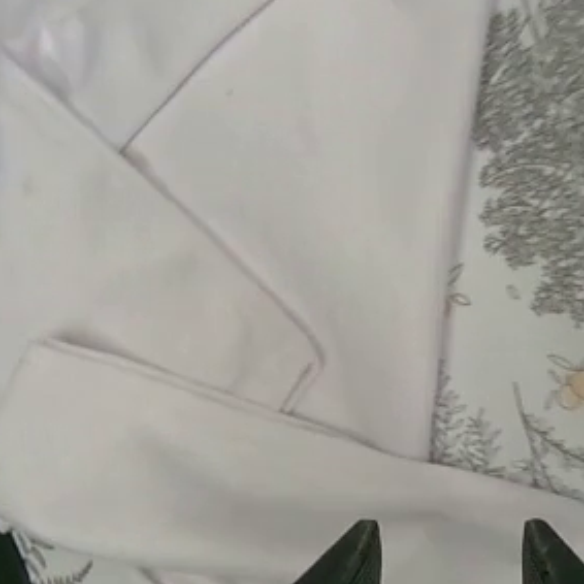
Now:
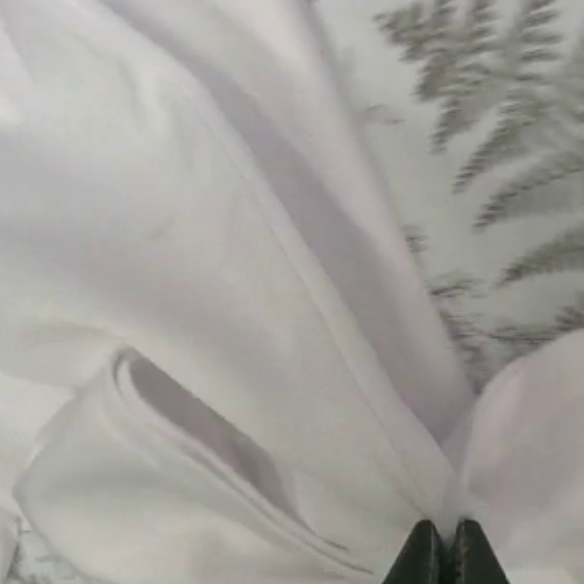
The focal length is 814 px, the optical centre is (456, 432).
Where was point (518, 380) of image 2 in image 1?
out of view
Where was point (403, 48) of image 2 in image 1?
out of view
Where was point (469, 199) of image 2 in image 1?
out of view
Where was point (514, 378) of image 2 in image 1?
out of view
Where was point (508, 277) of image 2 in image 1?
out of view
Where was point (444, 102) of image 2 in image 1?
out of view
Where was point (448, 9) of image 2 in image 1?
out of view
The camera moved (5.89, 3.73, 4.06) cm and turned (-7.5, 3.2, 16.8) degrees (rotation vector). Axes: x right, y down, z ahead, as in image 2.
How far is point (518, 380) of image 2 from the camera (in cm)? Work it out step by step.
Match in image 1: out of view, so can't triangulate
Estimated depth ≈ 25.1 cm
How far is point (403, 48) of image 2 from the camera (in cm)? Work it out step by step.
Match in image 1: out of view, so can't triangulate
Estimated depth ≈ 22.9 cm
